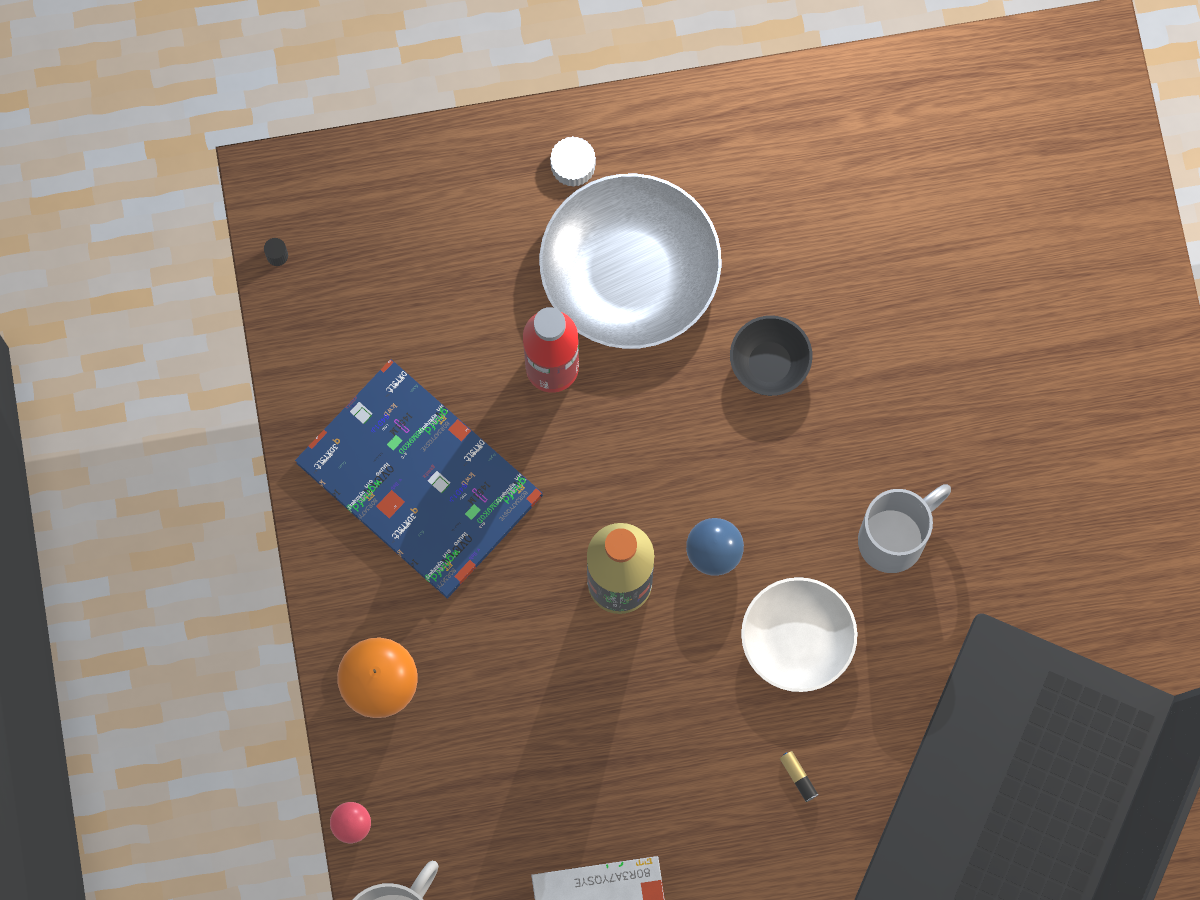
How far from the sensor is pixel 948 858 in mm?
3269

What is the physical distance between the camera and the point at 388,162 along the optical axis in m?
3.44

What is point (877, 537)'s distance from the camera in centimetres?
334.8

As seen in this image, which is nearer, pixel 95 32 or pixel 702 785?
pixel 702 785

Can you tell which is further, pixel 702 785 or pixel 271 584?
pixel 271 584

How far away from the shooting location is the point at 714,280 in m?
3.38

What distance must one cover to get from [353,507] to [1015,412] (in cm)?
66.9

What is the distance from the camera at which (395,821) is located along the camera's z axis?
3.29 meters

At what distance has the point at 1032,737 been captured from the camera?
3295mm

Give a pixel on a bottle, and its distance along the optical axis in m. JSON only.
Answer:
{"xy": [620, 568], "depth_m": 3.180}

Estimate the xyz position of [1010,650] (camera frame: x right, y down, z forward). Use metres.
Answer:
(0.404, 0.197, 3.315)

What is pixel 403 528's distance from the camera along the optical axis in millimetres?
3340

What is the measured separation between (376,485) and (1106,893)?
2.675 ft

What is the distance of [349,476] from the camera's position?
10.995 feet

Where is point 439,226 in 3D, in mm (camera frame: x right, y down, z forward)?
(-163, -227, 3424)

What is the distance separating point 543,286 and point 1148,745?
74.9 centimetres

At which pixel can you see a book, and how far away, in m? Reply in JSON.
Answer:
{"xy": [419, 478], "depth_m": 3.351}

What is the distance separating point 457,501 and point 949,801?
22.29 inches

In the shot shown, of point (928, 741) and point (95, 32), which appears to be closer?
point (928, 741)
